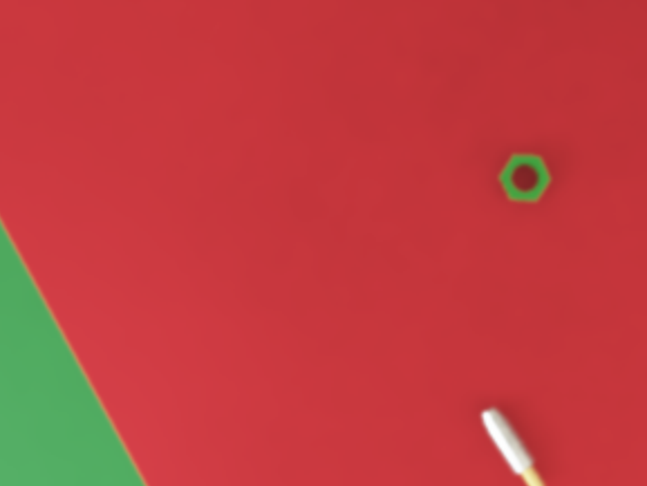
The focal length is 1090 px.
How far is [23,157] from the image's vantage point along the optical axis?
42.8cm

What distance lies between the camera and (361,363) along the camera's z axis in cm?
41.2

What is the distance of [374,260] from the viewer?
0.41 metres

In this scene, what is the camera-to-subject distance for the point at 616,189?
0.40 meters

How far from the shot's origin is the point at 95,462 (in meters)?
0.43

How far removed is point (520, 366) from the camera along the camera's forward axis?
404 millimetres

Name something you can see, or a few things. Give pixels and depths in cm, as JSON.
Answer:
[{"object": "nut", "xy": [540, 178], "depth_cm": 39.4}, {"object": "plug", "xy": [511, 446], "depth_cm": 39.6}]

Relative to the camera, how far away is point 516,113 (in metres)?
0.40

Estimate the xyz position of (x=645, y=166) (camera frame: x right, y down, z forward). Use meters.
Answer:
(0.120, -0.029, 0.397)

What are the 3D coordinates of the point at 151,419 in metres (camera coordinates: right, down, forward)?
(-0.066, 0.068, 0.423)

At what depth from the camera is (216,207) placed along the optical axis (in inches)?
16.48
